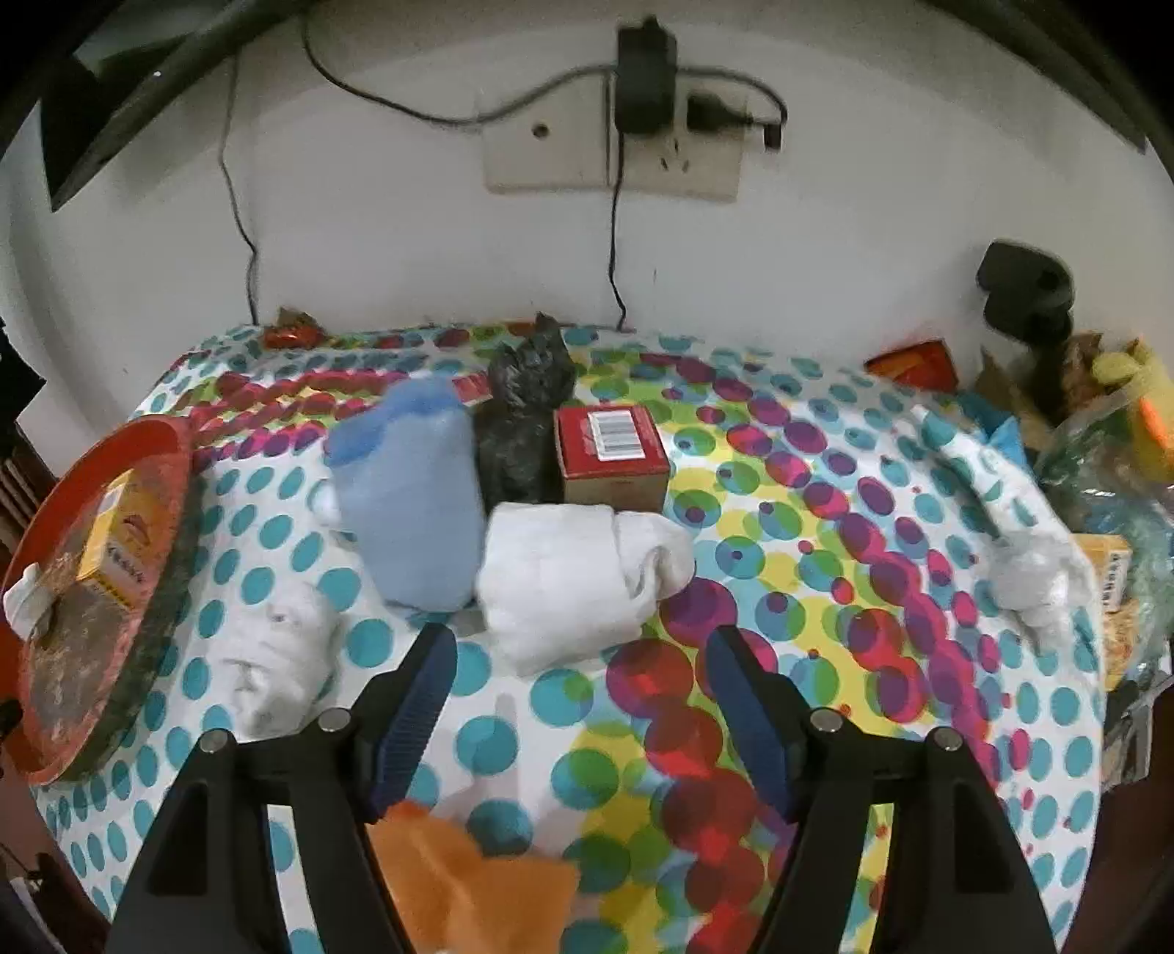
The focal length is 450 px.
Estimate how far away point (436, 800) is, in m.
0.133
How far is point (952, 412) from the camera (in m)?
0.269
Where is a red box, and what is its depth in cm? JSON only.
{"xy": [613, 459], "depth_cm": 18.2}
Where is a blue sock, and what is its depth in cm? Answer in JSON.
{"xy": [415, 500], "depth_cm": 16.0}
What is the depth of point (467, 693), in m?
0.162
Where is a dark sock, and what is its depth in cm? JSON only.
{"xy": [525, 412], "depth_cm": 20.1}
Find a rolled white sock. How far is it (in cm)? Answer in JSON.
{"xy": [573, 580], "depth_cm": 14.4}
